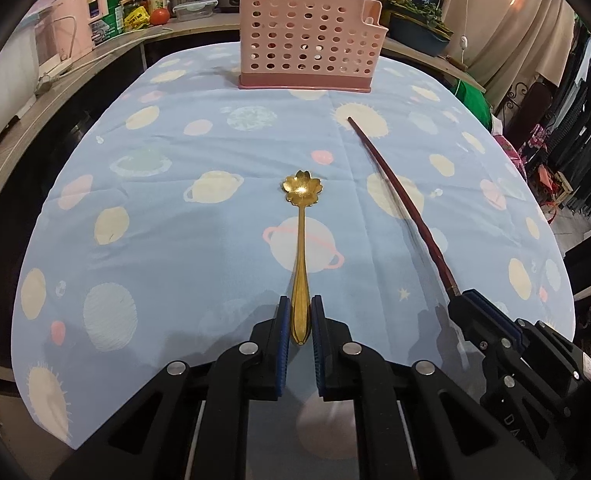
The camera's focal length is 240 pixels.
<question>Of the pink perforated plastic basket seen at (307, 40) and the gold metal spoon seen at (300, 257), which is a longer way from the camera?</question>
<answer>The pink perforated plastic basket is further away.</answer>
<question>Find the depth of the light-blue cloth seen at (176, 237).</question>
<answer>Depth: 0.146 meters.</answer>
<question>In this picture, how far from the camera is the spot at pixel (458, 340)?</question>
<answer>The camera is 0.128 meters from the spot at pixel (458, 340).</answer>
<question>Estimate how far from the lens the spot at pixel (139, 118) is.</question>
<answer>Somewhere near 0.213 meters.</answer>
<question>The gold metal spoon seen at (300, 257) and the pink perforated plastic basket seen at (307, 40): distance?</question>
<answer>I'd say 0.249 meters.</answer>
